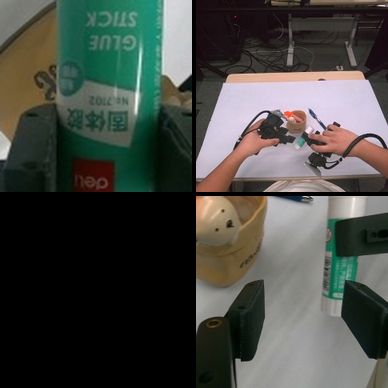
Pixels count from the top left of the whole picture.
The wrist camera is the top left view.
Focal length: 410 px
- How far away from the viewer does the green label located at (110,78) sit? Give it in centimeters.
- The green label located at (110,78) is at a depth of 7.7 centimeters.
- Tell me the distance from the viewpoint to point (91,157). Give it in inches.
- The distance from the camera to point (91,157) is 3.2 inches.
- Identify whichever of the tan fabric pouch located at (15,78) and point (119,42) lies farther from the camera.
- As for the tan fabric pouch located at (15,78) and point (119,42), the farther away is the tan fabric pouch located at (15,78).
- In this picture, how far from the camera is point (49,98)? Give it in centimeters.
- The depth of point (49,98) is 17.5 centimeters.
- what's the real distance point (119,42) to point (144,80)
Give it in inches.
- The actual distance between point (119,42) and point (144,80) is close to 0.3 inches.
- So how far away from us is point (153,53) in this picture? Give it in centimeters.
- Measured from the camera, point (153,53) is 8.0 centimeters away.
